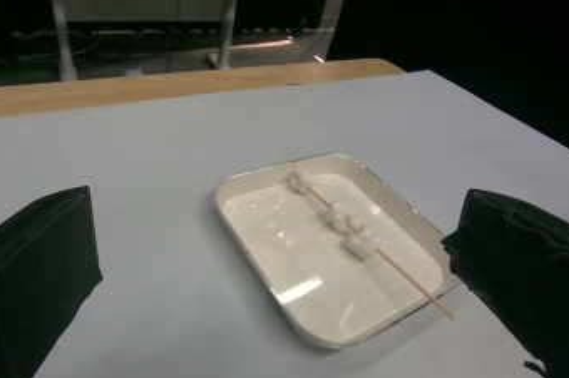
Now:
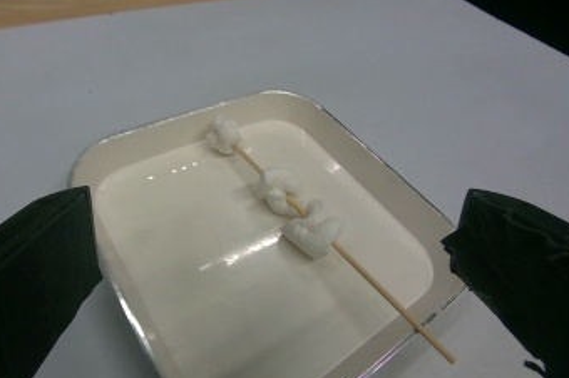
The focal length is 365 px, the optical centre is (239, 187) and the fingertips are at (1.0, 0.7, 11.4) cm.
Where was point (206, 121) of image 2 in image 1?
[289, 170]
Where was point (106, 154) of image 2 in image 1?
[232, 186]
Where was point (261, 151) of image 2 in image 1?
[325, 192]
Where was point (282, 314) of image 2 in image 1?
[346, 291]
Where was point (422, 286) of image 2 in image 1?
[435, 284]
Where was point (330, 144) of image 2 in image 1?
[371, 192]
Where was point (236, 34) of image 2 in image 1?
[300, 112]
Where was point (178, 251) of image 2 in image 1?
[277, 250]
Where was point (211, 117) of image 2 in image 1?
[293, 168]
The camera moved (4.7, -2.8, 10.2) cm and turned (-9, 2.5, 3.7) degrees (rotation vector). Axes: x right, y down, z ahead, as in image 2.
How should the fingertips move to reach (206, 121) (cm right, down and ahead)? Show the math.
Match in image 1: (289, 170)
Lens distortion: small
Without the rotation = (289, 170) rotated by (9, -2.5, -3.7) degrees = (271, 109)
Disparity in x = 271 - 206 = 65 px
Pixels from centre = 271 - 239 = 32 px
Depth = (focal length · move right - pixels from centre · move ahead) / disparity = (365 · 4.7 - 32 · 10.2) / 65 = (1715.5 - 326.4) / 65 = 1389.1 / 65 = 21.4 cm
Right of the camera = (x - centre x) · depth / focal length = (206 - 239) · 21.4 / 365 = -1.9 cm
Down from the camera = (y - centre y) · depth / focal length = (121 - 187) · 21.4 / 365 = -3.9 cm
Offset = (right, down, depth) - fingertips = (-1.9, -3.9, 21.4) - (1.0, 0.7, 11.4) = (-2.9, -4.6, 10.0) cm
Between the fingers? no
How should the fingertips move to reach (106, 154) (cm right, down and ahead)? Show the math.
Match in image 1: (232, 186)
Lens distortion: small
Without the rotation = (232, 186) rotated by (9, -2.5, -3.7) degrees = (214, 129)
Disparity in x = 214 - 106 = 108 px
Pixels from centre = 214 - 239 = -25 px
Depth = (focal length · move right - pixels from centre · move ahead) / disparity = (365 · 4.7 - (-25) · 10.2) / 108 = (1715.5 - (-255)) / 108 = 1970.5 / 108 = 18.2 cm
Right of the camera = (x - centre x) · depth / focal length = (106 - 239) · 18.2 / 365 = -6.6 cm
Down from the camera = (y - centre y) · depth / focal length = (154 - 187) · 18.2 / 365 = -1.6 cm
Offset = (right, down, depth) - fingertips = (-6.6, -1.6, 18.2) - (1.0, 0.7, 11.4) = (-7.6, -2.3, 6.8) cm
Between the fingers? no
